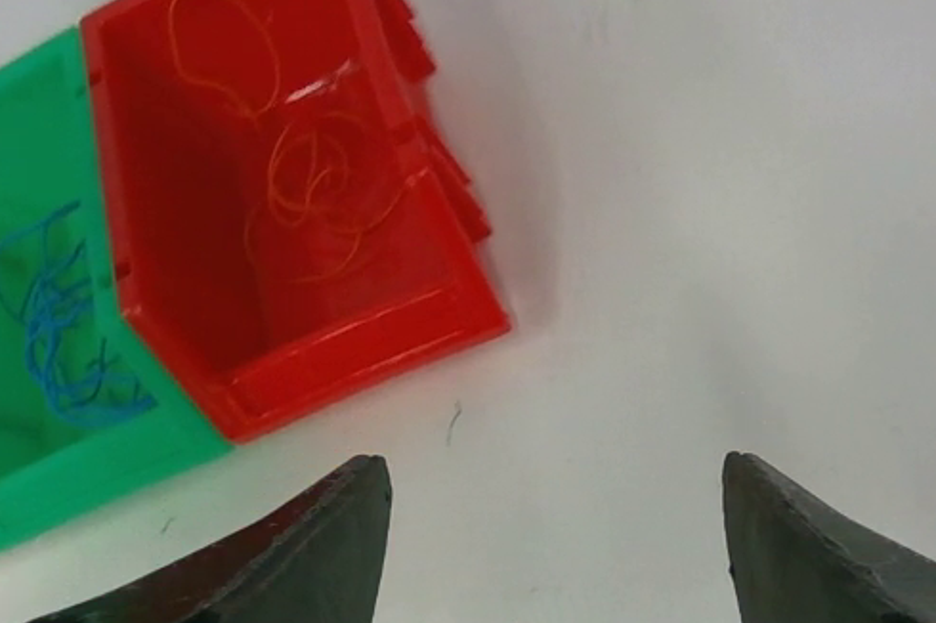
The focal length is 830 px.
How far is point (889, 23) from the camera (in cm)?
31.8
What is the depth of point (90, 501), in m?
0.331
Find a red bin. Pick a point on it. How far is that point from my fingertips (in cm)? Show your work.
Where the fingertips would meet: at (550, 468), depth ≈ 15.0 cm
Red bin: at (297, 218), depth ≈ 37.1 cm
Forward = object depth - fingertip depth = 37.1 - 15.0 = 22.1 cm
Right of the fingertips ≈ -11.6 cm
Down from the fingertips ≈ -8.7 cm
Total distance = √(forward² + right² + down²) = √(22.1² + (-11.6)² + (-8.7)²) = 26.4 cm
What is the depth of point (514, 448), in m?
0.316
